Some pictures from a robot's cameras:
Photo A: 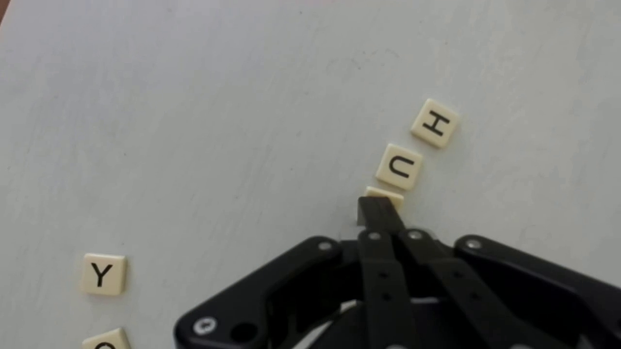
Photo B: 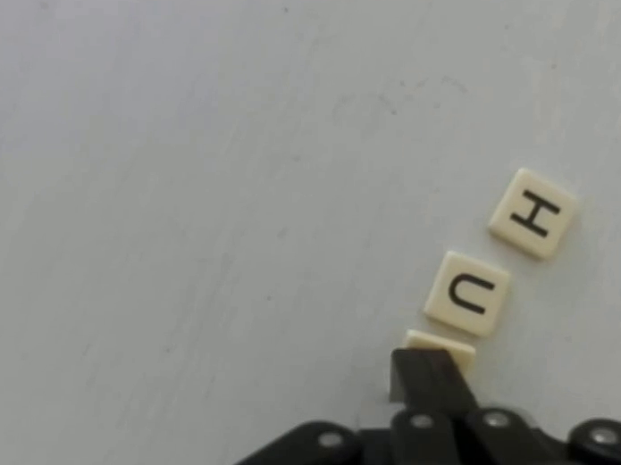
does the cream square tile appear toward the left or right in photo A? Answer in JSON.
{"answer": "right"}

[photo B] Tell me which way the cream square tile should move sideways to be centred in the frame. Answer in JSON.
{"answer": "left"}

